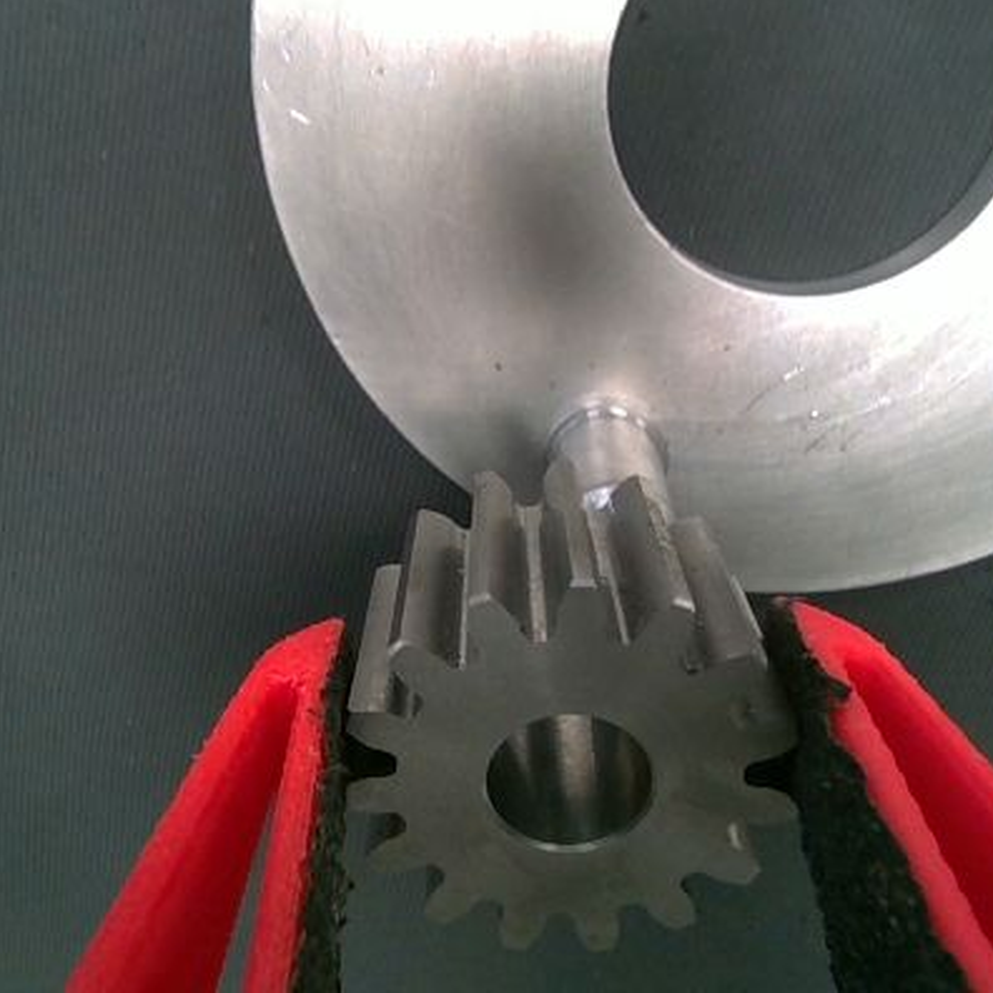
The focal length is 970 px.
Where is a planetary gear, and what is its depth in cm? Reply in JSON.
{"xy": [570, 698], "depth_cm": 8.3}
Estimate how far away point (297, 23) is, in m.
0.116
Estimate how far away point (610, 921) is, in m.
0.094
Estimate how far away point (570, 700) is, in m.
0.083
